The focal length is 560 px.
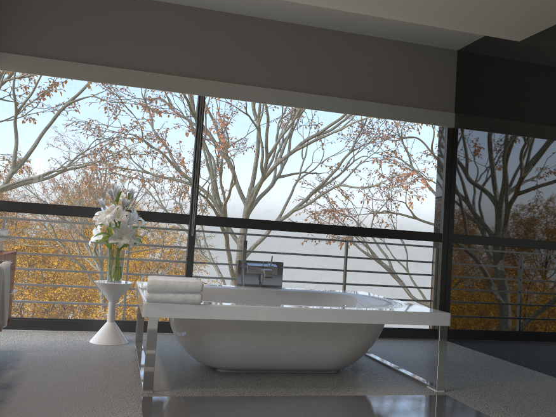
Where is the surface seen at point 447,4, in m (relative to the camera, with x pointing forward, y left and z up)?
(4.34, -1.29, 1.56)

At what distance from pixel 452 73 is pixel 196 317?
407cm

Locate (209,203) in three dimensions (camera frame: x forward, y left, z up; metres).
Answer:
(16.72, 2.04, 0.15)

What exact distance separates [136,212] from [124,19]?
5.90ft

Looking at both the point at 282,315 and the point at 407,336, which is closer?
the point at 282,315

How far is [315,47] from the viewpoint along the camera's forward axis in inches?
217

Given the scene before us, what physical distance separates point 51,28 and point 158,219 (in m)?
1.90

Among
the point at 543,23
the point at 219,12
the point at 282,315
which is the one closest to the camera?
the point at 282,315

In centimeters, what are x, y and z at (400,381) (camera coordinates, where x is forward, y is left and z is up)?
(384, -83, -117)

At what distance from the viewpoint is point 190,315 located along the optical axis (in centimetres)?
321

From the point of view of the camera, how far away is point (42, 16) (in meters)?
4.81

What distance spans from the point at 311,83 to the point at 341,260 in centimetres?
263

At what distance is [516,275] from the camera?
4831mm

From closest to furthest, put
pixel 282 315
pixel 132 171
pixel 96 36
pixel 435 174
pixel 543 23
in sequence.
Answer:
pixel 282 315 → pixel 543 23 → pixel 96 36 → pixel 132 171 → pixel 435 174

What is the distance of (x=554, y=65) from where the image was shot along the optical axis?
4.59 meters

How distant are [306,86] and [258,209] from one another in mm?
1991

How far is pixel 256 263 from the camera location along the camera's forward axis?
472 centimetres

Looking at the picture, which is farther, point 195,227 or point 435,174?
point 435,174

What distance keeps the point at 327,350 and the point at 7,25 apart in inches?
148

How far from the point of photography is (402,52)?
5.77 m

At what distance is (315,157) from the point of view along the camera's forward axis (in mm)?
7341

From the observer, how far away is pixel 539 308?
14.9 ft

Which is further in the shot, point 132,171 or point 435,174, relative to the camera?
point 435,174
